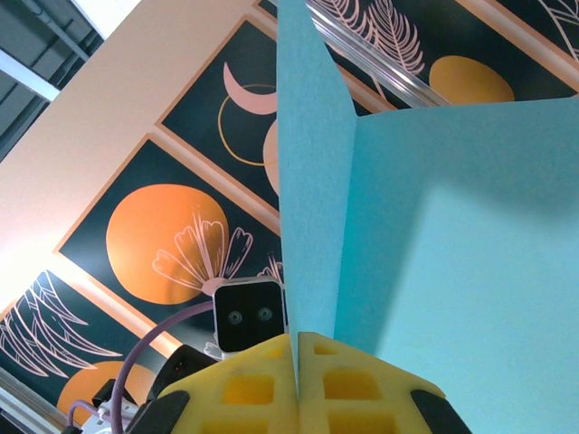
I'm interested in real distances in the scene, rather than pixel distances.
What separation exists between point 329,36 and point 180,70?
1.147 feet

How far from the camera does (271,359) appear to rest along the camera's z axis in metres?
0.08

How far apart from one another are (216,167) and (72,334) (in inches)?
18.83

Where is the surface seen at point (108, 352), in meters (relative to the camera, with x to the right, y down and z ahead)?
(-0.390, 0.283, 0.764)

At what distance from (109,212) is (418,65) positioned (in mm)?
741

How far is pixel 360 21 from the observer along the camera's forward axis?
0.76 meters

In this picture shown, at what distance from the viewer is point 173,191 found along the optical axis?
0.78 meters

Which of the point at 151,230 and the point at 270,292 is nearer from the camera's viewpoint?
the point at 270,292

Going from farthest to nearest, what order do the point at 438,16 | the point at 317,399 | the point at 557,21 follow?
the point at 438,16, the point at 557,21, the point at 317,399

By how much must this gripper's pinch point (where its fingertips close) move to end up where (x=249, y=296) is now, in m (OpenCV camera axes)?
(-0.027, 0.013, 0.132)

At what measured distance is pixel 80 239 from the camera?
77.5cm

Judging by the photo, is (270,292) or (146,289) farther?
(146,289)

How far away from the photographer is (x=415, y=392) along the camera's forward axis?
2.43 inches

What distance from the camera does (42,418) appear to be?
0.75 m

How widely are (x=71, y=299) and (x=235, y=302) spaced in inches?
27.92

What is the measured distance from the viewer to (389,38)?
74.7cm

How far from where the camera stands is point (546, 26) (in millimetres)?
516

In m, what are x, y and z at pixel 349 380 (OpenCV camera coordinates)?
(0.012, 0.032, 0.072)

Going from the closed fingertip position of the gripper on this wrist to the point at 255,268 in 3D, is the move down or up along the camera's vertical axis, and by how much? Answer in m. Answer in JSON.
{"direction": "down", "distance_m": 0.068}

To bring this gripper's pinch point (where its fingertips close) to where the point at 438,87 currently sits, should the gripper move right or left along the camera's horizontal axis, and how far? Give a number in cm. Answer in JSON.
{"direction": "right", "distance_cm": 32.5}

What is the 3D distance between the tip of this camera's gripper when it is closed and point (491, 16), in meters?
0.67

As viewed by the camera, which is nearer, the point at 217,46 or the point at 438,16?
the point at 438,16

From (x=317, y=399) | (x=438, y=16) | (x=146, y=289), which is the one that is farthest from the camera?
(x=146, y=289)

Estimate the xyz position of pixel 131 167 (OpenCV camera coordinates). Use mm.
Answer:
(-348, -117, 786)

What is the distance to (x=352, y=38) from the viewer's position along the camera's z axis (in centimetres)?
80.2

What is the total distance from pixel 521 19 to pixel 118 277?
2.847 ft

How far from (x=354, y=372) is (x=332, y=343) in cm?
1.2
